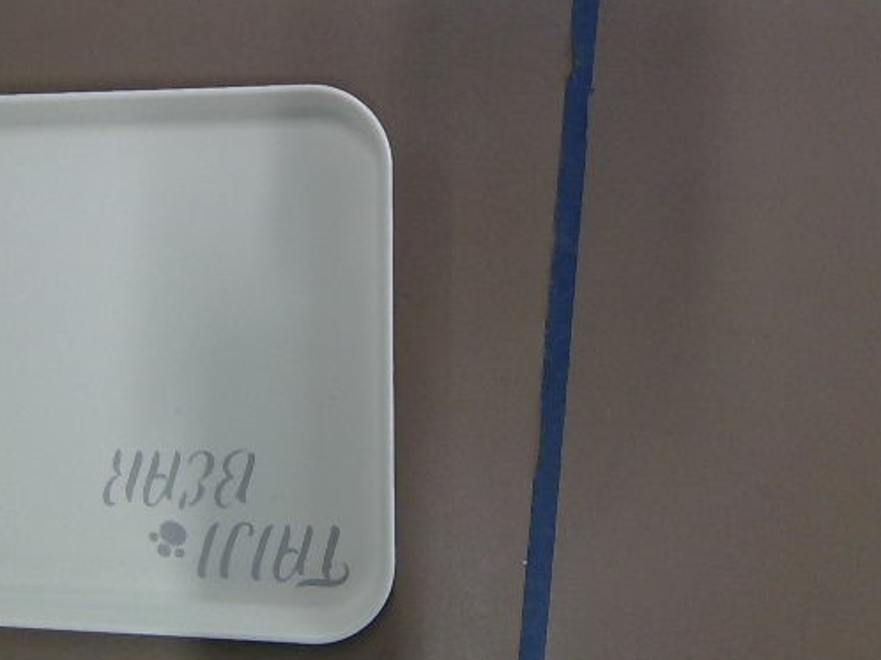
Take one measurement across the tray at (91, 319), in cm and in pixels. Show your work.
True span ~ 22.5 cm
Edge pixels: (91, 94), (91, 629)
Apparent span = 629 - 94 = 535 px
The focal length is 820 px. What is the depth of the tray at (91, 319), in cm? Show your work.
Depth = focal length * true span / apparent span = 820 * 22.5 / 535 = 34.5 cm
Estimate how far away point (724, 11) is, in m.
0.32
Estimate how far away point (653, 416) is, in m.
0.32
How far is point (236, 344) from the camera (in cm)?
34.0
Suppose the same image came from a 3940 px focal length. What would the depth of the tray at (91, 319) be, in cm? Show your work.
Depth = focal length * true span / apparent span = 3940 * 22.5 / 535 = 165.7 cm
